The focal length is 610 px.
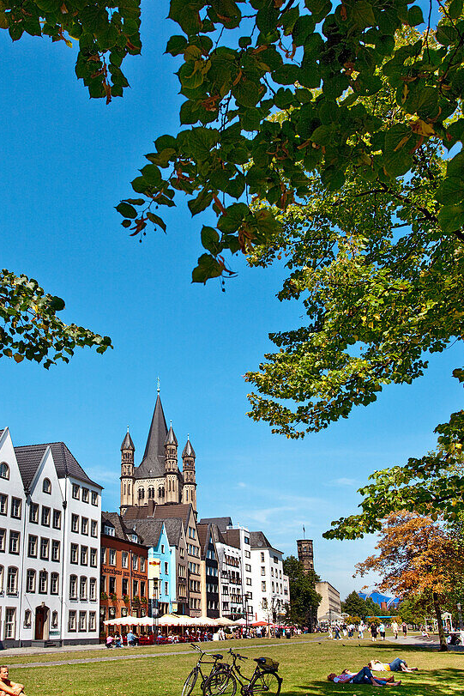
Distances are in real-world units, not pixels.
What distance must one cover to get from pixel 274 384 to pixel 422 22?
31.1 ft

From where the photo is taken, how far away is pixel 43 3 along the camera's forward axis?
8.73 feet

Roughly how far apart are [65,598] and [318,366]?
4562cm

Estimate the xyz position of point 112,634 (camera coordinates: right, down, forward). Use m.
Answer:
(-11.05, 26.38, 56.90)

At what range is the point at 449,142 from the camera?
3.43 meters

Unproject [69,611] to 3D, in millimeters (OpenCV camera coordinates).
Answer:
(-13435, 21605, 50431)

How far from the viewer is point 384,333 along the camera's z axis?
1077 centimetres

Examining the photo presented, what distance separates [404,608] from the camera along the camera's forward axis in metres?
43.7

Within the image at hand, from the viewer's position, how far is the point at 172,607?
73.5 m

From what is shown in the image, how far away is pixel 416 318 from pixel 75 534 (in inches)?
1906

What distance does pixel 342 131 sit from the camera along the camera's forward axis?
11.4 feet

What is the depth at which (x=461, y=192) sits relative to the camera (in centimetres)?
316

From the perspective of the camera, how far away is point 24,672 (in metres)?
22.3

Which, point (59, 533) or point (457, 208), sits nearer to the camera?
point (457, 208)

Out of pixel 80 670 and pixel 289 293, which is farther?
pixel 80 670

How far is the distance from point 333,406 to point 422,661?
2443 cm

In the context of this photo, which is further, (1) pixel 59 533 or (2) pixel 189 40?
(1) pixel 59 533

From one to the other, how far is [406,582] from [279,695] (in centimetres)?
2621

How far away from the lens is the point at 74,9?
2894 mm

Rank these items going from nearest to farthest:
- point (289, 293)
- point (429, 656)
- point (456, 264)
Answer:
point (456, 264)
point (289, 293)
point (429, 656)

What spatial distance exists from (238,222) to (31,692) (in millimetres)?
16301

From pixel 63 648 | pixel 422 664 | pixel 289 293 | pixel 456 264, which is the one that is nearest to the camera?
pixel 456 264

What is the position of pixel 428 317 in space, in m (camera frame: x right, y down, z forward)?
(3.15, -0.51, 9.97)
